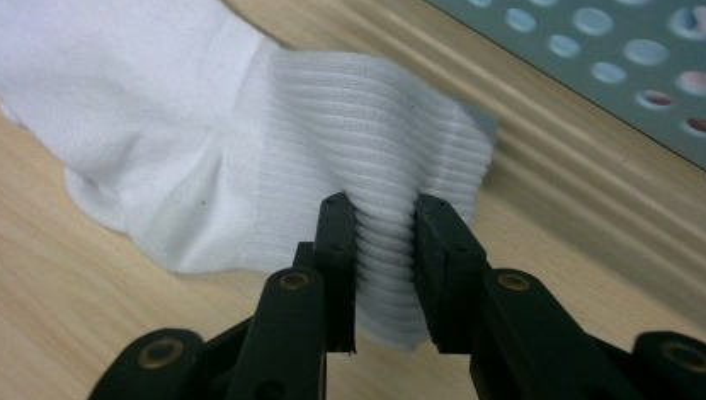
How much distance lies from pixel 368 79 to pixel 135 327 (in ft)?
0.431

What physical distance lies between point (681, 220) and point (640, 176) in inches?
0.79

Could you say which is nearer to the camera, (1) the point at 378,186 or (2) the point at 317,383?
(2) the point at 317,383

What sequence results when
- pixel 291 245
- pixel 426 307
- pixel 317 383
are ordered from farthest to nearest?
pixel 291 245 > pixel 426 307 > pixel 317 383

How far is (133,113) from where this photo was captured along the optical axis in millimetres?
116

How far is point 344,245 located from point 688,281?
5.08 inches

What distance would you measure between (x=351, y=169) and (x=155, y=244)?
0.223ft

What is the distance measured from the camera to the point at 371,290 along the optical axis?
3.72 inches

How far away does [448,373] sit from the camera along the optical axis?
134 millimetres

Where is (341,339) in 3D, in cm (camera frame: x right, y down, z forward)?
(-0.2, 2.8, 7.4)

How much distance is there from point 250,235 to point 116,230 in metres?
0.072

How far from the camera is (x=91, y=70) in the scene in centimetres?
11.9

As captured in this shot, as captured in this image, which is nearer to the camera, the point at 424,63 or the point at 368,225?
the point at 368,225

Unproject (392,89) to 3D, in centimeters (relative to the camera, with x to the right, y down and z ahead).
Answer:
(1.0, -2.8, 9.3)

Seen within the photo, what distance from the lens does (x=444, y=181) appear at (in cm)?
10.8

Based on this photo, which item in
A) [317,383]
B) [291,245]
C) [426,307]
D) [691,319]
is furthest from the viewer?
[691,319]

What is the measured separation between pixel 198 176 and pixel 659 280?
15.8cm

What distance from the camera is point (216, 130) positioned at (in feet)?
0.377

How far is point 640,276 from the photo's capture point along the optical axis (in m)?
0.129

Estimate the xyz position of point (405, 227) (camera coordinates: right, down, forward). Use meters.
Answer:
(0.013, 0.007, 0.094)

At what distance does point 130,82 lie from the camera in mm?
118

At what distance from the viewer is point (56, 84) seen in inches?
4.66

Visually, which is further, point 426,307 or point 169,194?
point 169,194
